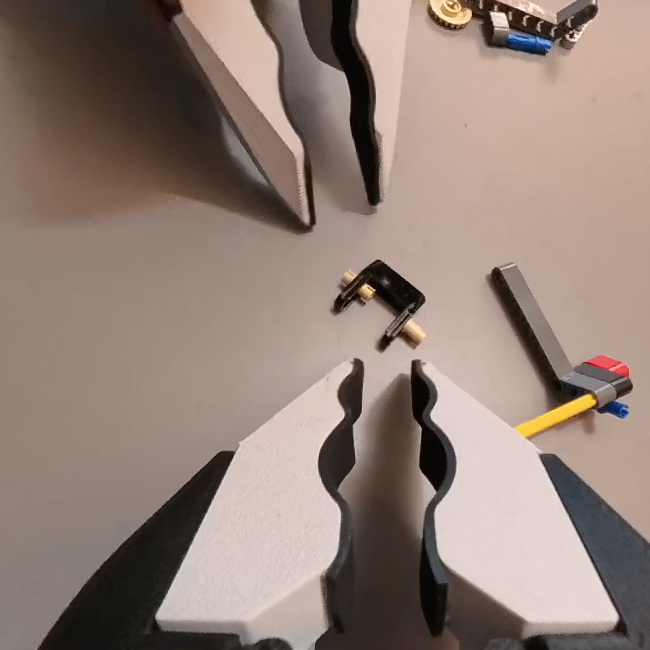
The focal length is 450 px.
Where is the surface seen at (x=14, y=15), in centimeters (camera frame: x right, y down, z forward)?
(-10.9, -10.8, 20.5)

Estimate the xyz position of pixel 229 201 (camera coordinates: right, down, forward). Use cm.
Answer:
(-3.3, -4.2, 18.1)

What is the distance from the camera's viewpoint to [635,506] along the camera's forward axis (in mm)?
142

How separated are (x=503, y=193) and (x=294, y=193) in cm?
9.3

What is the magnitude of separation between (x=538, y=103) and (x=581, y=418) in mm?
154

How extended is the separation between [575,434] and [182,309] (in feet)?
0.477

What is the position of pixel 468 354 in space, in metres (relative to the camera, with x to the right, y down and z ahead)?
(0.054, 0.011, 0.163)

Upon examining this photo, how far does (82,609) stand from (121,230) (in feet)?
0.432

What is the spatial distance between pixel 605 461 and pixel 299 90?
191mm

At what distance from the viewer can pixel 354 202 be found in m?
0.187

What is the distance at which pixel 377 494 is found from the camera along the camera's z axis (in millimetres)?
138

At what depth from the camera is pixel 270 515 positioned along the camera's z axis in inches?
3.02

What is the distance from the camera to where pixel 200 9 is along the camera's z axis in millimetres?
140

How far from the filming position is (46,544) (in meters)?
0.125

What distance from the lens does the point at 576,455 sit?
5.86 inches

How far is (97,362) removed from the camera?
150 mm

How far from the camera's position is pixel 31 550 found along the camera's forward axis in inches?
4.90

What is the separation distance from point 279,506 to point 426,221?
0.140 metres
